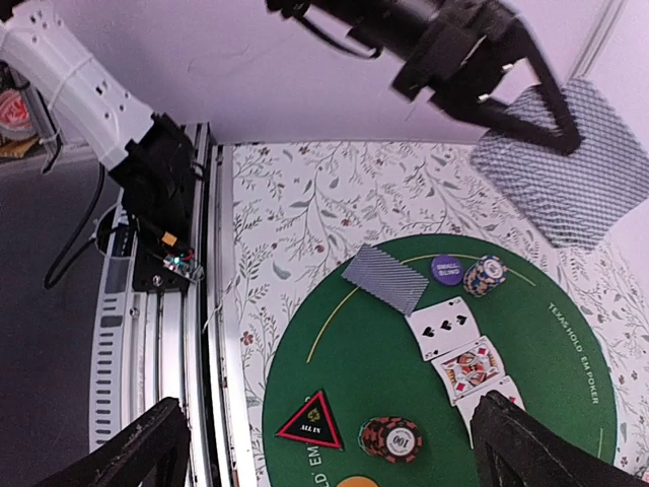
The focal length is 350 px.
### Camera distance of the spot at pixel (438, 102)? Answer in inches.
Approximately 6.4 in.

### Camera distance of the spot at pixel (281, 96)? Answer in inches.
Approximately 21.3 in.

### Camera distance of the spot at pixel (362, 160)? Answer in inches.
Approximately 21.3 in.

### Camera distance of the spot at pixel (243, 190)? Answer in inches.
Approximately 18.7 in.

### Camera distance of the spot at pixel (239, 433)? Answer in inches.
Approximately 11.7 in.

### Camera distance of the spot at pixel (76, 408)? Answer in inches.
Approximately 10.8 in.

